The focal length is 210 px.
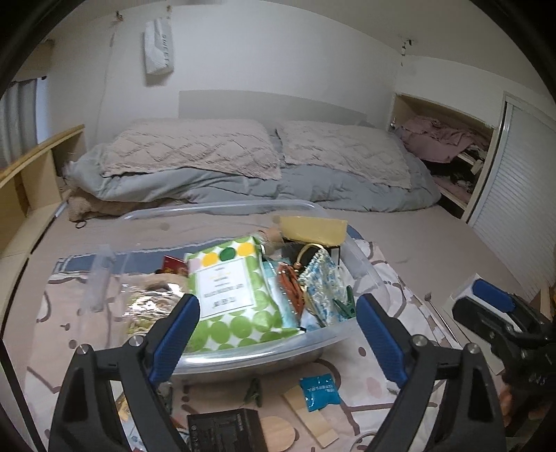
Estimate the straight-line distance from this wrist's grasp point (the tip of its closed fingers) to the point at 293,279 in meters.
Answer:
0.191

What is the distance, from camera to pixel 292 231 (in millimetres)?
363

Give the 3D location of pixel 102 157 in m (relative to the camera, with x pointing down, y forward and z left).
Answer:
(-0.290, 0.537, 0.623)

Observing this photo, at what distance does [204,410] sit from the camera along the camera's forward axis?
0.808ft

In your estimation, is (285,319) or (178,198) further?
(178,198)

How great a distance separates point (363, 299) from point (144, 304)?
24.5 centimetres

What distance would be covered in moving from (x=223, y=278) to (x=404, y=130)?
1.525 m

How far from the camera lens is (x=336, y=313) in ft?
0.862

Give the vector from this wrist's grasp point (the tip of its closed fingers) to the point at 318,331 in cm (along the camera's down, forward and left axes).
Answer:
(5.9, 6.9, -4.3)

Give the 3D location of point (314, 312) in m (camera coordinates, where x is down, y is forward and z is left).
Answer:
(0.090, 0.248, -0.047)

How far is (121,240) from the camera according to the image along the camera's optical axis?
0.277 meters

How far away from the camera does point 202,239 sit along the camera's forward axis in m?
0.369

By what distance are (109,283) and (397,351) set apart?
1.042 feet

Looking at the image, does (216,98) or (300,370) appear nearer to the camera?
(300,370)

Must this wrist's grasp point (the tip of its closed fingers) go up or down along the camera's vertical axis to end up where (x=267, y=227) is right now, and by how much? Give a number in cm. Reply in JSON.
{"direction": "up", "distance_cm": 5.4}

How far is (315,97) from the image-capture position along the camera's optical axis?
3.388 ft

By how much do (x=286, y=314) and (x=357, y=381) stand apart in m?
0.230

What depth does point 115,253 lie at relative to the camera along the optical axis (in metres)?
0.258

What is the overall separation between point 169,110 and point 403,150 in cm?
129.5

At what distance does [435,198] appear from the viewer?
0.972m

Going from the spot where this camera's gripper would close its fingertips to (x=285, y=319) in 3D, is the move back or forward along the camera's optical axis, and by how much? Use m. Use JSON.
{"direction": "forward", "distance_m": 0.109}

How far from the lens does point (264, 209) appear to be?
383 mm

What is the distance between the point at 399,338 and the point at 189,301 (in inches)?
3.96

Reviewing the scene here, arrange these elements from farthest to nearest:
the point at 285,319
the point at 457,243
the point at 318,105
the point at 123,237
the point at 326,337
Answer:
the point at 318,105 → the point at 457,243 → the point at 123,237 → the point at 285,319 → the point at 326,337

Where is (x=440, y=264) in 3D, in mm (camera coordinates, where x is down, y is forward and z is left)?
(97, 612, -603)

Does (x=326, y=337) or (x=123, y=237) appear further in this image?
(x=123, y=237)

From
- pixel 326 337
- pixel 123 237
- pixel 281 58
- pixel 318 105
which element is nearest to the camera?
pixel 326 337
